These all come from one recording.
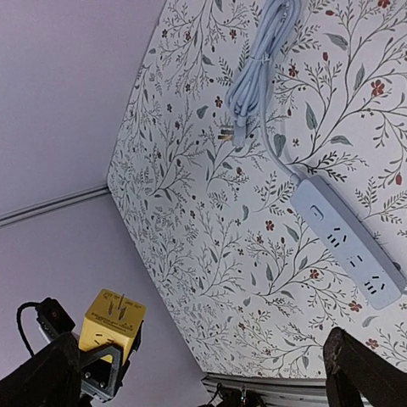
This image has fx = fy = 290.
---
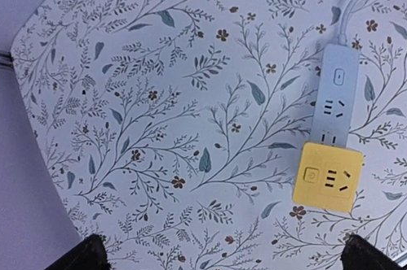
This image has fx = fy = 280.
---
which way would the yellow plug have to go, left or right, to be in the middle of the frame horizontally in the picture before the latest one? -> right
